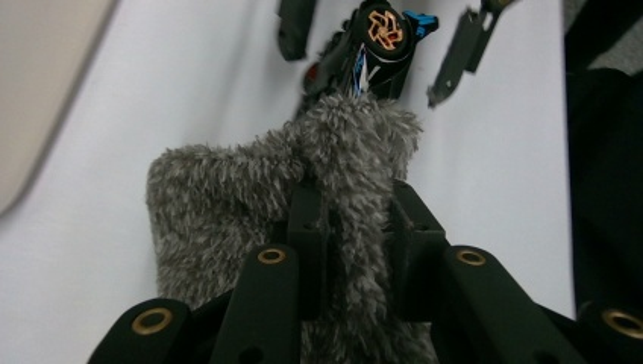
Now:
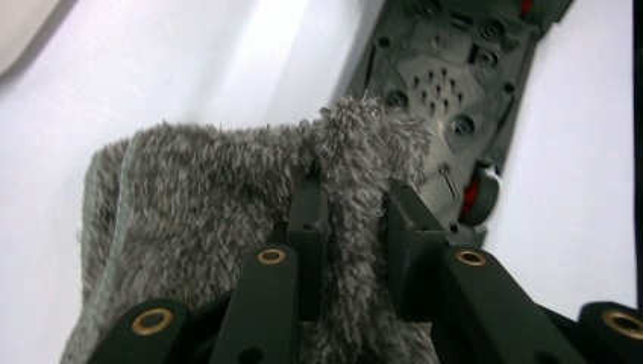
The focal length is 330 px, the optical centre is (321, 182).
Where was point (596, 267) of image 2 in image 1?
hidden
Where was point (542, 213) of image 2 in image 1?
hidden
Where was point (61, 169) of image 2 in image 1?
[71, 287]
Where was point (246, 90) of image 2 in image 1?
hidden
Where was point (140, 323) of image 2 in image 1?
on the gripper
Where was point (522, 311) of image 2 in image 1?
on the gripper
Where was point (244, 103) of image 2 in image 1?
hidden
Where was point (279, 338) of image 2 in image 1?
on the gripper
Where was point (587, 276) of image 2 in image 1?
hidden
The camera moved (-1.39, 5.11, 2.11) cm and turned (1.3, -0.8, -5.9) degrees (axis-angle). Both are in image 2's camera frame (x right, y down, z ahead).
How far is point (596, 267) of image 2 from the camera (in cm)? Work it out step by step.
Same point in image 1: hidden, so can't triangulate
Depth by eye ≈ 14.6 cm
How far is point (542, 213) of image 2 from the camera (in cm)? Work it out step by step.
Same point in image 1: hidden, so can't triangulate
Depth by eye ≈ 15.2 cm
